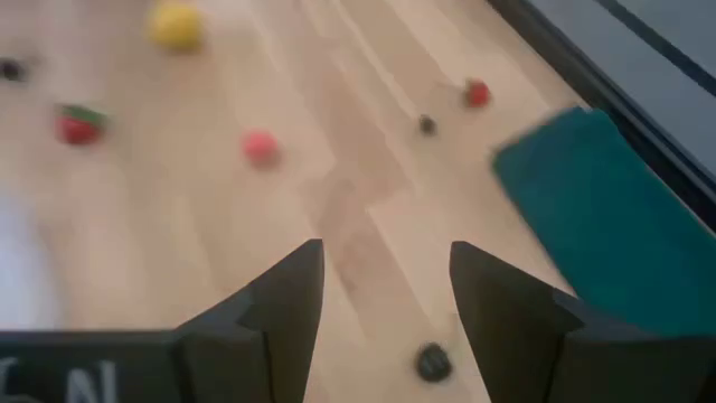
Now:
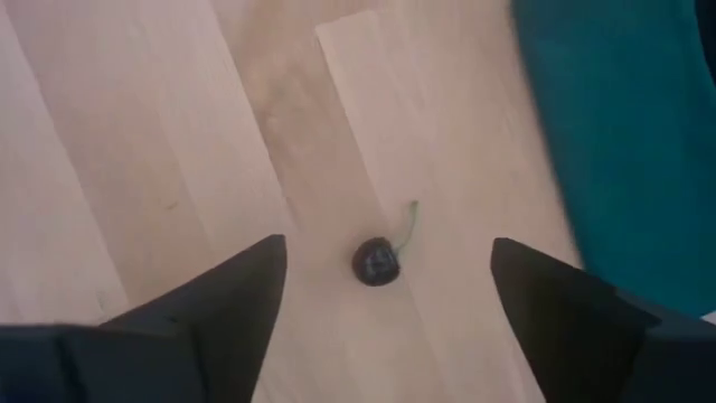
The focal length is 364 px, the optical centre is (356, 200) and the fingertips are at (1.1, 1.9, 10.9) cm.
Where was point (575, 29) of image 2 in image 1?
[543, 171]
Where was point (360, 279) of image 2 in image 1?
[423, 377]
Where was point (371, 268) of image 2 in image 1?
[431, 369]
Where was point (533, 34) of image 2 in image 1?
[513, 179]
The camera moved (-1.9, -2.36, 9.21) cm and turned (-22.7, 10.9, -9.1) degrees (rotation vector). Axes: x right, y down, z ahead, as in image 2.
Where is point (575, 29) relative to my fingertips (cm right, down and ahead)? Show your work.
In image 1: (543, 171)
Lens distortion: small
Without the rotation = (543, 171) rotated by (22.7, -10.9, 9.1) degrees = (489, 49)
Shift in x = 489 - 575 = -86 px
Pixels from centre = 489 - 356 = 133 px
Depth = (focal length * move right - pixels from centre * move ahead) / shift = (364 * (-1.9) - 133 * 9.21) / (-86) = (-691.6 - 1224.93) / (-86) = -1916.53 / (-86) = 22.3 cm
Right of the camera ≈ 13.6 cm
Down from the camera ≈ -10.6 cm
Offset = (right, down, depth) - fingertips = (13.6, -10.6, 22.3) - (1.1, 1.9, 10.9) = (12.5, -12.5, 11.4) cm
Is that point where the fingertips would close? no
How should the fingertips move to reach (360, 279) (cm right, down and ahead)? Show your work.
In image 1: (423, 377)
Lens distortion: small
Without the rotation = (423, 377) rotated by (22.7, -10.9, 9.1) degrees = (334, 222)
Shift in y = 222 - 279 = -57 px
Pixels from centre = 222 - 200 = 22 px
Depth = (focal length * move down - pixels from centre * move ahead) / shift = (364 * (-2.36) - 22 * 9.21) / (-57) = (-859.04 - 202.62) / (-57) = -1061.66 / (-57) = 18.6 cm
Right of the camera = (x - centre x) * depth / focal length = (360 - 356) * 18.6 / 364 = 0.2 cm
Down from the camera = (y - centre y) * depth / focal length = (279 - 200) * 18.6 / 364 = 4.0 cm
Offset = (right, down, depth) - fingertips = (0.2, 4.0, 18.6) - (1.1, 1.9, 10.9) = (-0.9, 2.1, 7.7) cm
Is that point where the fingertips would close? no
